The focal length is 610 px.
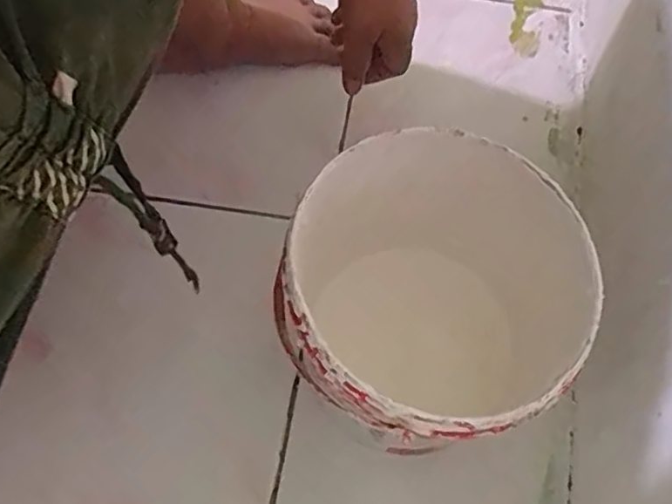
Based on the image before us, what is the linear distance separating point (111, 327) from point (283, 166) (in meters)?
0.224

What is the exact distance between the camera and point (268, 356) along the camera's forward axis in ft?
1.611

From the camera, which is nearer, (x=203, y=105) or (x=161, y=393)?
(x=161, y=393)

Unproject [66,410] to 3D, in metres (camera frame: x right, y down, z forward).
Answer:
(-0.208, 0.123, 0.481)

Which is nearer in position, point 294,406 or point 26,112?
point 26,112

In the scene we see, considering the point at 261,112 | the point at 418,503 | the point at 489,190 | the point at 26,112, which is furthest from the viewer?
the point at 261,112

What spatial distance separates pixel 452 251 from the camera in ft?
1.431

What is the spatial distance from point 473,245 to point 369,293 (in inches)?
4.10

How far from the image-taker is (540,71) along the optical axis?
0.605 m

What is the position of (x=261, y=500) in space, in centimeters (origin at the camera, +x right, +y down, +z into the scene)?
(-5.5, 18.5, 45.5)

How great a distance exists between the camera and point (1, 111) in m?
0.201

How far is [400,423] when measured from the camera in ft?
0.999

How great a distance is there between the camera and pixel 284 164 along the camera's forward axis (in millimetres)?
610

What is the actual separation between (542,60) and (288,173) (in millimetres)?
282

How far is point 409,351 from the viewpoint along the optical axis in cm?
48.5

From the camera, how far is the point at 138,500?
0.459 meters

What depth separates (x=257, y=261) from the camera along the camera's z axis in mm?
519

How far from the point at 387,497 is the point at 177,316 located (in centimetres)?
21.9

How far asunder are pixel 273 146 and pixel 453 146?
0.886 ft

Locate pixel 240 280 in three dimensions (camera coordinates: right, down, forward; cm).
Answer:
(-7.9, 2.4, 51.2)

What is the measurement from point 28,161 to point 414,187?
0.269 meters

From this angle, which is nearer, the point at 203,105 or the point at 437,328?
the point at 437,328

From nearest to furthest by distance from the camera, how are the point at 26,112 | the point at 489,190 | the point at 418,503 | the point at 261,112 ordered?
the point at 26,112
the point at 489,190
the point at 418,503
the point at 261,112
